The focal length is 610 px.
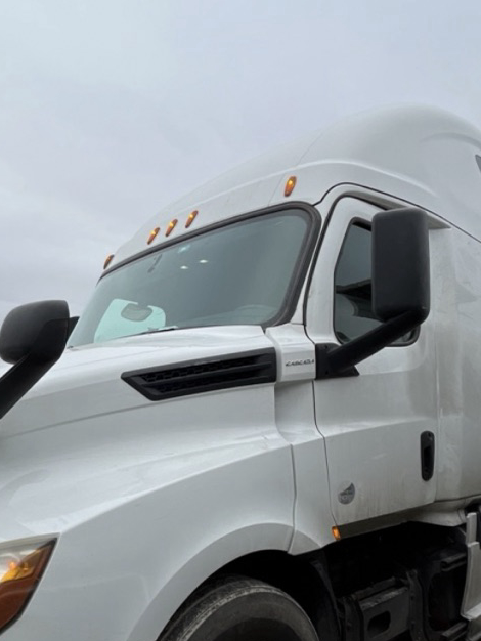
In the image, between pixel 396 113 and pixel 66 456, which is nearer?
pixel 66 456

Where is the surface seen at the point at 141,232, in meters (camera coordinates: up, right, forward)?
(0.49, -0.58, 3.54)

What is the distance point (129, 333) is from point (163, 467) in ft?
3.97

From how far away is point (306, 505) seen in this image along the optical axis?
213 centimetres

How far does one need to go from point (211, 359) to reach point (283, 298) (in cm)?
57

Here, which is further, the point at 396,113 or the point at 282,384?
the point at 396,113

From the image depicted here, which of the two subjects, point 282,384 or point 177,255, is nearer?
point 282,384

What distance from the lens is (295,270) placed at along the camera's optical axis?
101 inches

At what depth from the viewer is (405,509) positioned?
2.80m

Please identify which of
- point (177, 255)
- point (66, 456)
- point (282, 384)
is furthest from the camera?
point (177, 255)

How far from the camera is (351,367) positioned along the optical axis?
8.22 ft

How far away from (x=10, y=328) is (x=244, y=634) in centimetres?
115

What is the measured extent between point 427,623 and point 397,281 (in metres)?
2.06

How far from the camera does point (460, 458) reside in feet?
10.6

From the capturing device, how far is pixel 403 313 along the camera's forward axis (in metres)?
2.21

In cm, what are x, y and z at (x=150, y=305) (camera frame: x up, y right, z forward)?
(6, -43, 287)

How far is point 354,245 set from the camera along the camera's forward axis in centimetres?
283

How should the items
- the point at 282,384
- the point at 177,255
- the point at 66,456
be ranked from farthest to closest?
the point at 177,255, the point at 282,384, the point at 66,456

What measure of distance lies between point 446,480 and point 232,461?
65.9 inches

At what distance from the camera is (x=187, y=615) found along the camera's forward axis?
1648 millimetres

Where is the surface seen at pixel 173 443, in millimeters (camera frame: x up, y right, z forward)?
(-391, -214, 1867)

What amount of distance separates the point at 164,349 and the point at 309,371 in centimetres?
58

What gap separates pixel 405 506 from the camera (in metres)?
2.77
